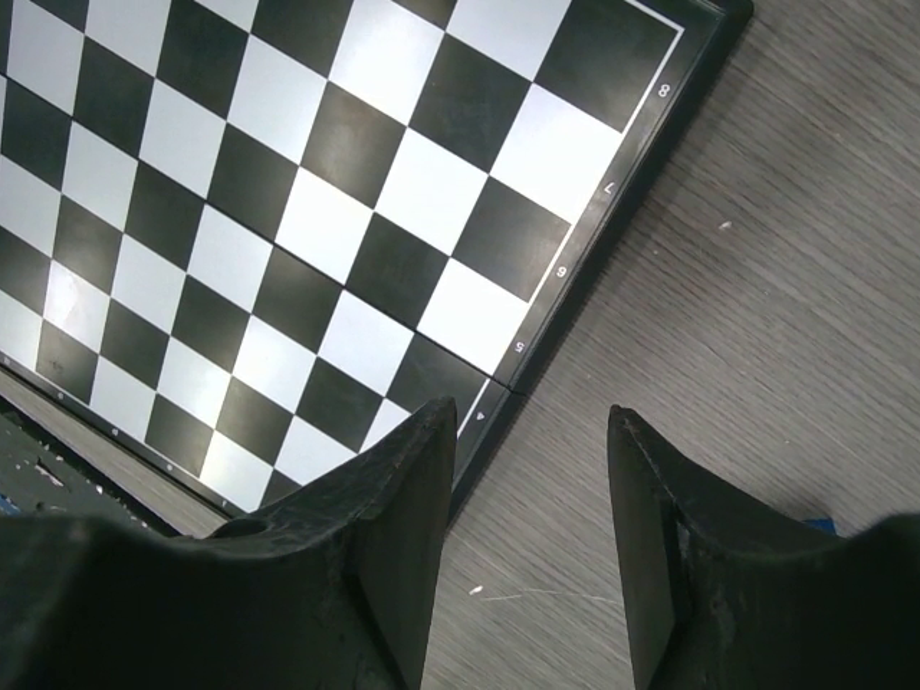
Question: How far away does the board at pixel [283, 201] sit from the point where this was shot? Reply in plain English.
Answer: Looks like 22.6 centimetres.

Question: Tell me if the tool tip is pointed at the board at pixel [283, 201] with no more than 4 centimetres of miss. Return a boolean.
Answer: false

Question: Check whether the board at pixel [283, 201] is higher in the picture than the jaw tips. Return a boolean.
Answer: True.

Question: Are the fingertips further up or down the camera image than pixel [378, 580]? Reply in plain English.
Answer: In the camera image, the fingertips appear further up.

